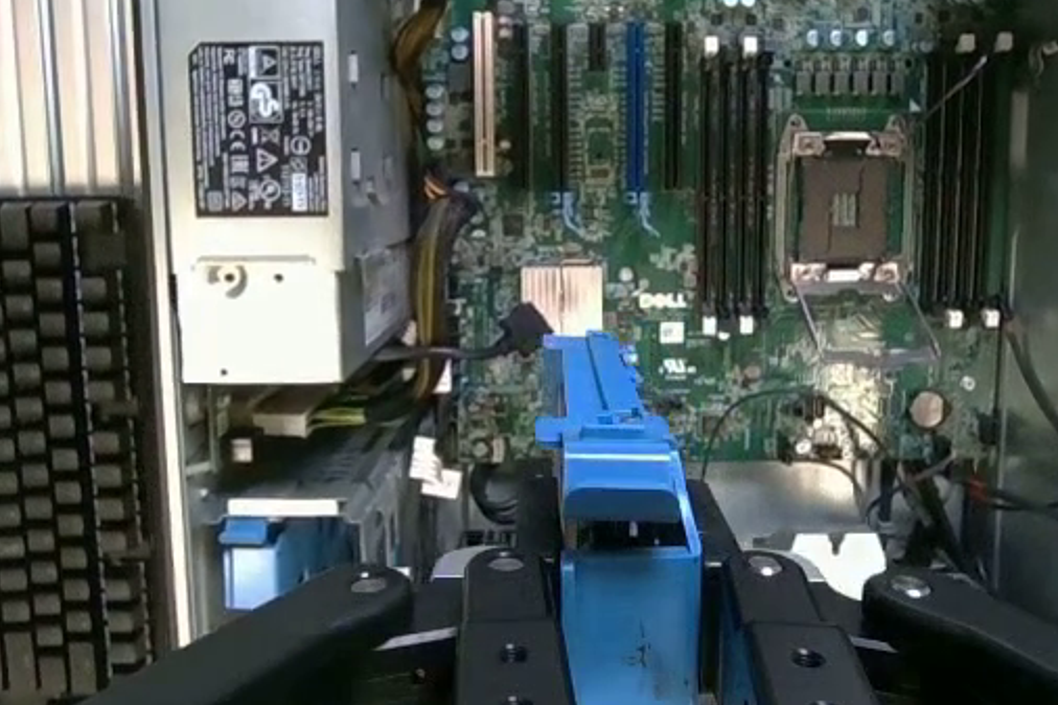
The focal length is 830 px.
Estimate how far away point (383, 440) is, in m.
0.407
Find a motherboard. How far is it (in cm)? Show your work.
Pixel: (716, 170)
Edge pixels: (465, 179), (996, 179)
Span in pixels = 996 - 465 = 531 px
Real span ≈ 29.5 cm
Depth = focal length * real span / span in pixels = 830 * 29.5 / 531 = 46.1 cm
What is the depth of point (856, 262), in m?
0.461
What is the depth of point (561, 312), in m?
0.453
